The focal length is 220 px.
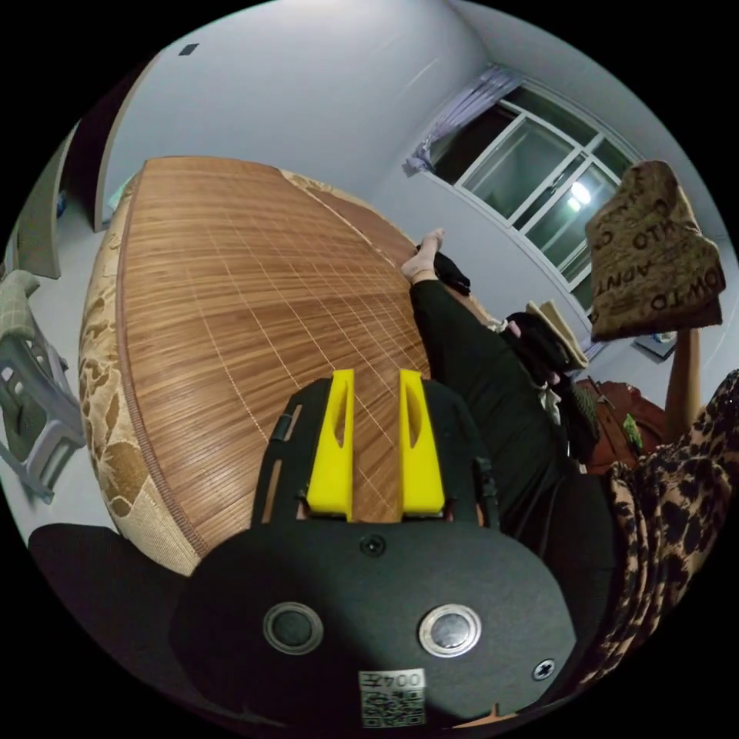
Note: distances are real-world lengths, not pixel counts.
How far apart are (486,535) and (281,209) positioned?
2.924 feet

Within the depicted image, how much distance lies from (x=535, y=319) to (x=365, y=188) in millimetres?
2503

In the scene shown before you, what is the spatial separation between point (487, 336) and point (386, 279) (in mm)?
385

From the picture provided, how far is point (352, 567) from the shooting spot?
1.62 inches

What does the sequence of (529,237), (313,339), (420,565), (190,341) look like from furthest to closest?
(529,237), (313,339), (190,341), (420,565)

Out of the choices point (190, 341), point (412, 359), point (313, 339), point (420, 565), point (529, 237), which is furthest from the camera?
point (529, 237)

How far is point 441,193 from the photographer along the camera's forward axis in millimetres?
1883

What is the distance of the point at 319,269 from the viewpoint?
486mm

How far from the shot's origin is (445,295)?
623 mm

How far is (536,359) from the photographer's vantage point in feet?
2.192

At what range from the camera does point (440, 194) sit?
1.888 meters

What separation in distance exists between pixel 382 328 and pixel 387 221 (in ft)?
4.902

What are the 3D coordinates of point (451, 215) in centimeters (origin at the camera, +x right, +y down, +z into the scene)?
(85.8, -177.4, 192.6)

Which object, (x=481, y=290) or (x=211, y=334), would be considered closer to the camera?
(x=211, y=334)

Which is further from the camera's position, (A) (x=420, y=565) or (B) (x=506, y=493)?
(B) (x=506, y=493)

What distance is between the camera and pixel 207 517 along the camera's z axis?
137mm

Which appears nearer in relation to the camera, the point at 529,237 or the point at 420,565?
the point at 420,565

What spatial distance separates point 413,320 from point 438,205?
2.295 meters

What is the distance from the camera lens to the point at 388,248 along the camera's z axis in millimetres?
927

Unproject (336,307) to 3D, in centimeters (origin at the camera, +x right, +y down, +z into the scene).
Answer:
(-7.6, -14.0, 42.9)

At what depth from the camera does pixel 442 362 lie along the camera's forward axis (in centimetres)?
45.5

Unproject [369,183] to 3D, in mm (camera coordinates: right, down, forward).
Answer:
(-57, -2278, 1979)

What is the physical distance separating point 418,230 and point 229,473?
2.707m
